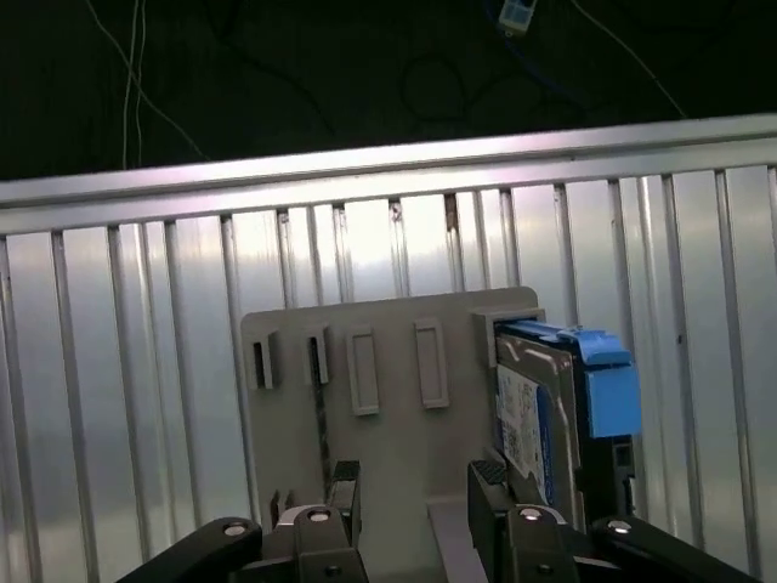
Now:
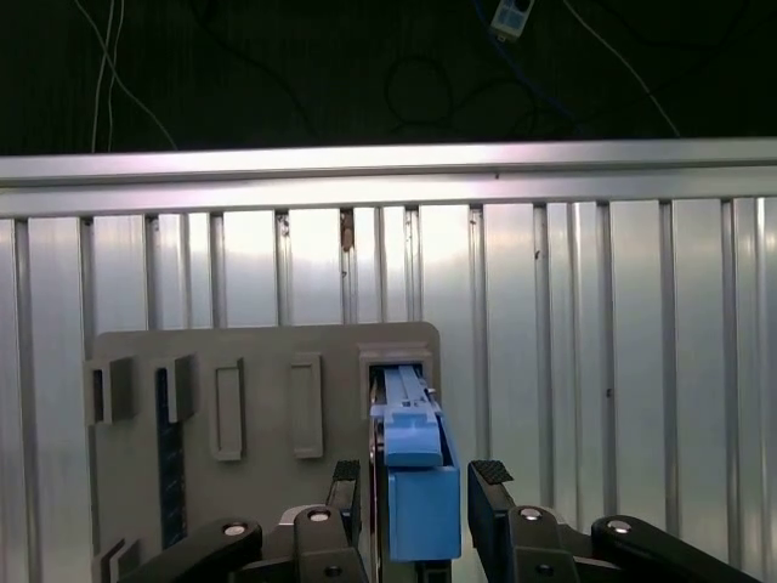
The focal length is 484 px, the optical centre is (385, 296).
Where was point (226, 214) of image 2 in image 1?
[346, 205]
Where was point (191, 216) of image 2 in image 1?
[316, 209]
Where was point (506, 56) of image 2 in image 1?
[515, 50]
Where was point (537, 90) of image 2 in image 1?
[546, 81]
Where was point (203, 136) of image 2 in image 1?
[229, 145]
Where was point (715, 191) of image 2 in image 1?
[762, 159]
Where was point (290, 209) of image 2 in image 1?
[401, 197]
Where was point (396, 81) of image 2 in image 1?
[411, 81]
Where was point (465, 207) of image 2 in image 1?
[550, 186]
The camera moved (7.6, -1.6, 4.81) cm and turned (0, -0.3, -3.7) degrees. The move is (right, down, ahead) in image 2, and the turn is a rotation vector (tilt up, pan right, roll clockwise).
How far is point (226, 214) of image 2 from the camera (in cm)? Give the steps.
Match in image 1: (346, 205)
Lens distortion: small
With the camera's turn undone = (346, 205) rotated by (0, 0.3, 3.7) degrees = (354, 203)
Disparity in x = 354 - 226 = 128 px
Pixels from centre = 354 - 385 = -31 px
Depth = (focal length × move right - pixels from centre × move ahead) / disparity = (484 × 7.6 - (-31) × 4.81) / 128 = (3678.4 - (-149.11)) / 128 = 3827.51 / 128 = 29.9 cm
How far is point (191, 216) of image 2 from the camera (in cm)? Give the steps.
Match in image 1: (316, 209)
Lens distortion: small
With the camera's turn undone = (316, 209) rotated by (0, 0.3, 3.7) degrees = (324, 205)
Disparity in x = 324 - 191 = 133 px
Pixels from centre = 324 - 385 = -61 px
Depth = (focal length × move right - pixels from centre × move ahead) / disparity = (484 × 7.6 - (-61) × 4.81) / 133 = (3678.4 - (-293.41)) / 133 = 3971.81 / 133 = 29.9 cm
